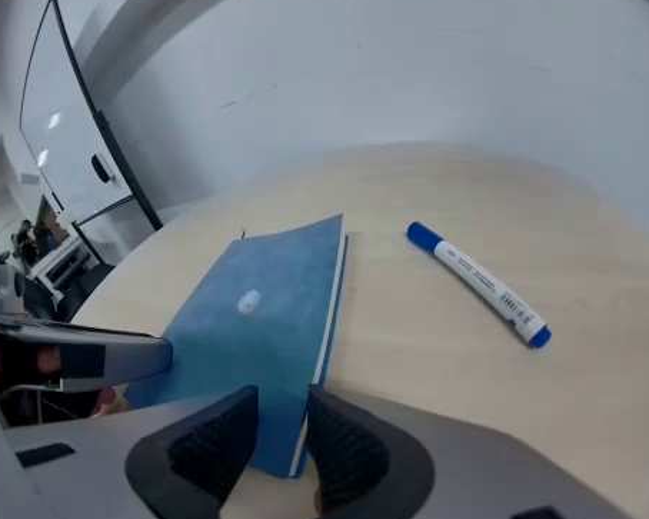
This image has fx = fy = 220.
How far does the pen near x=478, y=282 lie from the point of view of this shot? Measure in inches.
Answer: 6.0 inches
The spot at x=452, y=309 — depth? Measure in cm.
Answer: 14.8 centimeters
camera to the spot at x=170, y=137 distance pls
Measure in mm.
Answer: 760 millimeters
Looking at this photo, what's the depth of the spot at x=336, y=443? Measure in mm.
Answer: 73 millimeters
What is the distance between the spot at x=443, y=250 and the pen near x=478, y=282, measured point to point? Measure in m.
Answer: 0.040 meters
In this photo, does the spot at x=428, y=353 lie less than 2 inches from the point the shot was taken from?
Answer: no
